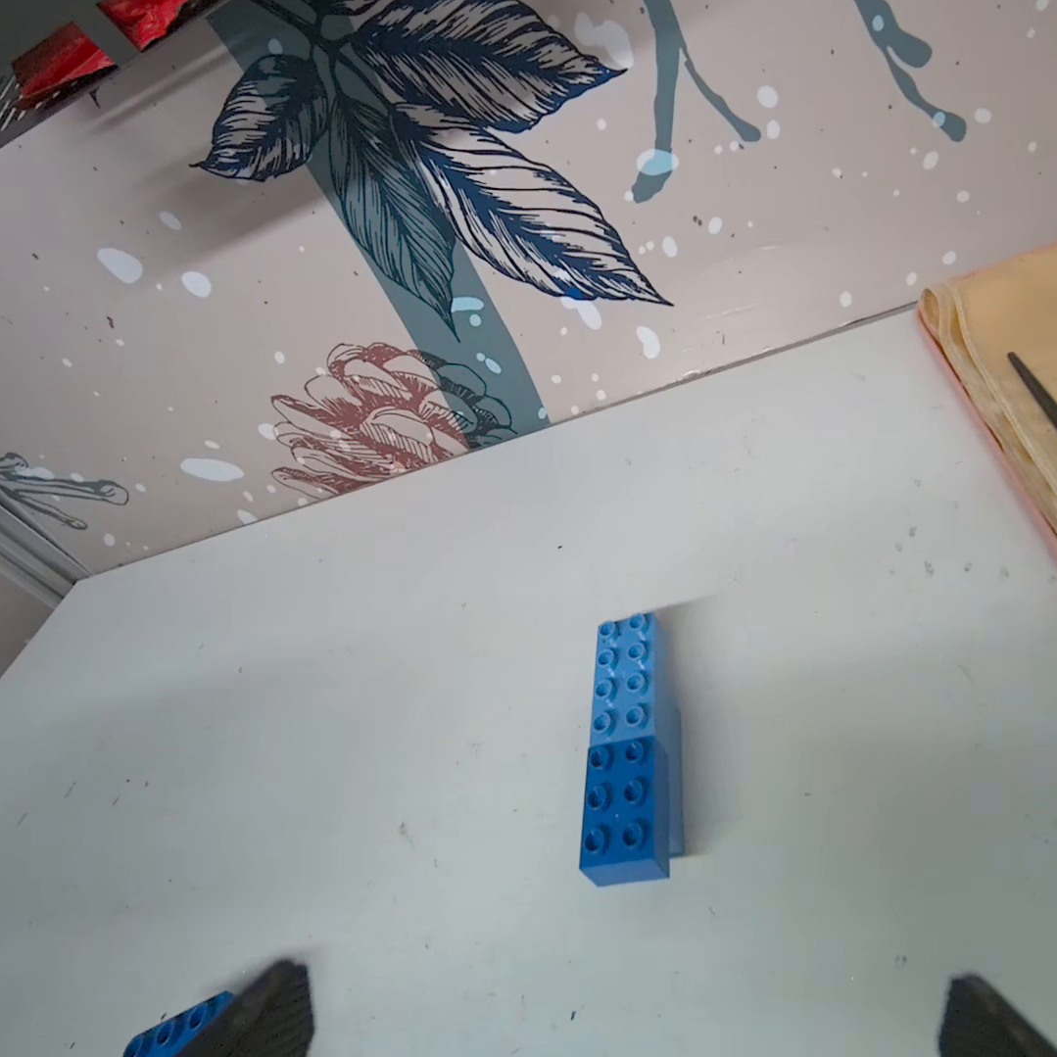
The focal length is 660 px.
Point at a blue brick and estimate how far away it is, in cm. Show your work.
Position in the image: (629, 768)
Endpoints: (583, 809), (670, 814)
Size in the image = sqrt((670 - 583)^2 + (814 - 809)^2) = 87 px
Actual size ≈ 3.4 cm
Depth = focal length * actual size / size in the image = 660 * 3.4 / 87 = 25.8 cm
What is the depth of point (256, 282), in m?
0.51
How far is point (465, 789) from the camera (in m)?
0.32
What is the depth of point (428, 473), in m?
0.51
